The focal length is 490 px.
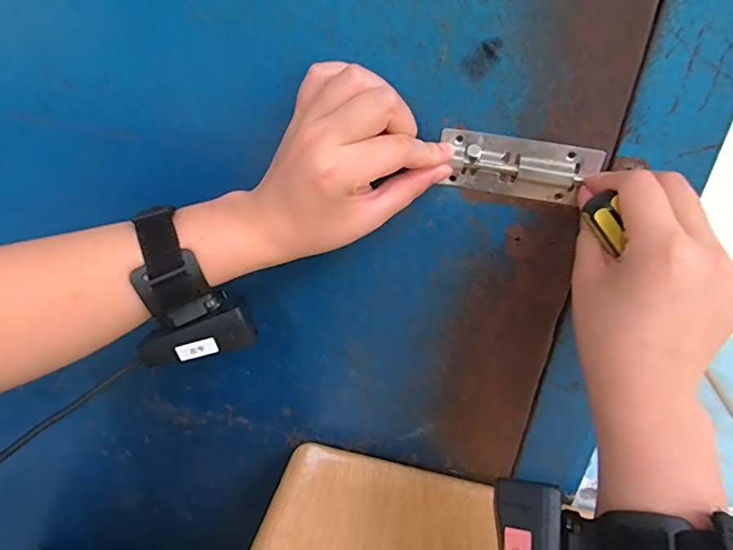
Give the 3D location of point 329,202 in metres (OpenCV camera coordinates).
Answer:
(-0.019, -0.038, 0.256)

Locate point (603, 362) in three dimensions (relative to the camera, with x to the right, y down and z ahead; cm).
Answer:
(11.2, 4.2, 23.3)

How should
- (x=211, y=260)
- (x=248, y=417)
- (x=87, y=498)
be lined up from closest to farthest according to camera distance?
1. (x=211, y=260)
2. (x=248, y=417)
3. (x=87, y=498)

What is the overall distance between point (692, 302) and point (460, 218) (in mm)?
134

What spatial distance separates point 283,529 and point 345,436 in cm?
9.1

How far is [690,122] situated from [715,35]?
41mm

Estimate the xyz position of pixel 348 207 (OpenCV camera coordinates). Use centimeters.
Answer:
(-1.0, -3.6, 26.5)

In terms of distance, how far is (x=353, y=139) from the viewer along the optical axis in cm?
25.2

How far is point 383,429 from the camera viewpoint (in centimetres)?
40.3

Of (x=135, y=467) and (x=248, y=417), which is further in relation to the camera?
(x=135, y=467)

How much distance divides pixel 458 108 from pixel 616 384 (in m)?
0.17

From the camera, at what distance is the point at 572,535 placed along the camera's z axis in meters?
0.23

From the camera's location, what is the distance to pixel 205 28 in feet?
0.96

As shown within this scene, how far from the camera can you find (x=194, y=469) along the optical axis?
46.7 cm

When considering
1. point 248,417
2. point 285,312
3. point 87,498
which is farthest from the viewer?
point 87,498

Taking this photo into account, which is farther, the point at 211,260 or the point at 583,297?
the point at 211,260

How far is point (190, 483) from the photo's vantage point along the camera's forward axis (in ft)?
1.57

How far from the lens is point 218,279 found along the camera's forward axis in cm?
28.5

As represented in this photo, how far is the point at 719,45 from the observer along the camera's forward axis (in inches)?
9.63

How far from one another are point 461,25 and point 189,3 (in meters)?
0.16

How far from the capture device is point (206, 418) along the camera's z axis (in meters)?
0.43

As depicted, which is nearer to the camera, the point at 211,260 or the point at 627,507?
the point at 627,507

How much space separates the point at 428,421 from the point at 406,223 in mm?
167
